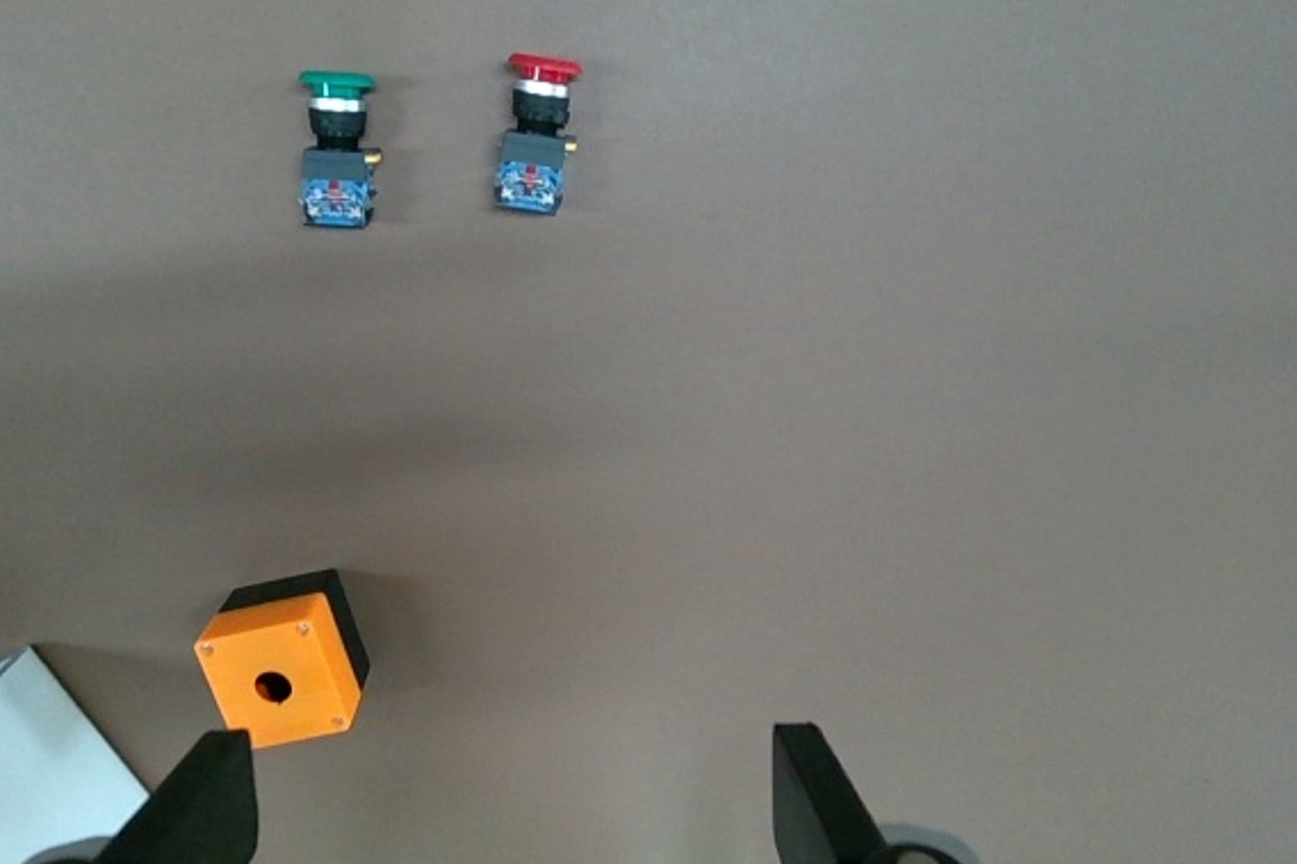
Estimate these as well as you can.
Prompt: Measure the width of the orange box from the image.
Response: 9.2 centimeters.

